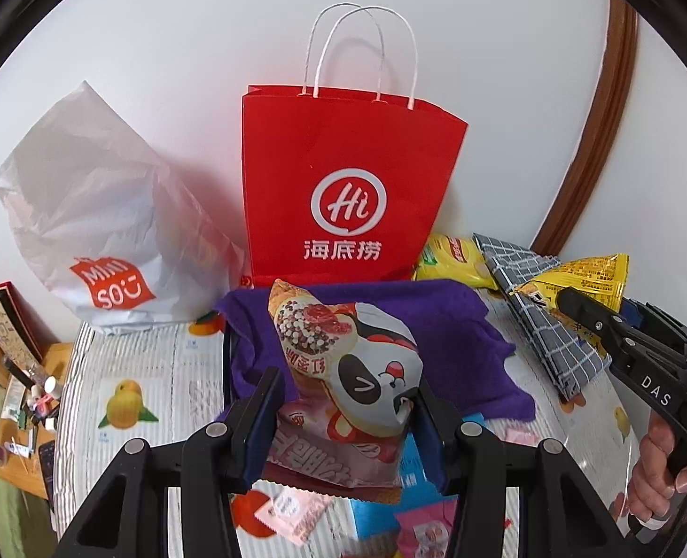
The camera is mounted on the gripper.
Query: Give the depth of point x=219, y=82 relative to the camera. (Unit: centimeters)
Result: Roughly 26.7 cm from the viewpoint.
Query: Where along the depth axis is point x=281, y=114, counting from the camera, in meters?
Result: The camera is 0.225 m from point x=281, y=114.
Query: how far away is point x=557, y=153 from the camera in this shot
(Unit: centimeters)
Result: Roughly 45.3 cm from the viewpoint.
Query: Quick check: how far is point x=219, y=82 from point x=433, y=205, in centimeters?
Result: Estimated: 30.1 cm.
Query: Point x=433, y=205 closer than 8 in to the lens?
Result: no
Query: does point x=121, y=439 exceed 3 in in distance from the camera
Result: yes
